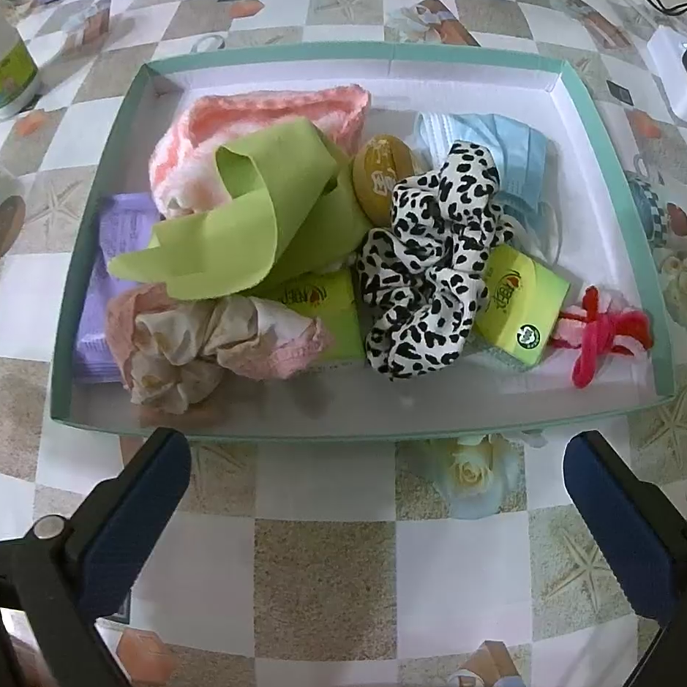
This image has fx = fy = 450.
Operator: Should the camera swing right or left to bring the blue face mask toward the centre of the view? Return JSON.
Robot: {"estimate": "right"}
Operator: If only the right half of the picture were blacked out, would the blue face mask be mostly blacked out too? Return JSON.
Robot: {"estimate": "yes"}
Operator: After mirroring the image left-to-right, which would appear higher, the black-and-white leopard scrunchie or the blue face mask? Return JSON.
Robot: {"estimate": "the blue face mask"}
